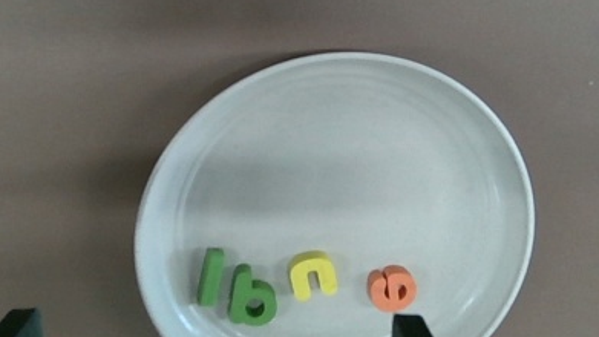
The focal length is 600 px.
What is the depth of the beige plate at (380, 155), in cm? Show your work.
Physical size ~ 19.7 cm
Opposite edges: (156, 325), (511, 137)
Apparent size = sqrt((511 - 156)**2 + (325 - 137)**2) = 402 px
Distance from the camera = focal length * physical size / apparent size = 600 * 19.7 / 402 = 29.4 cm
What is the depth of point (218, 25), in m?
0.284
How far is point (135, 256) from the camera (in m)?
0.285
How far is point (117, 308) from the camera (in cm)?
32.2
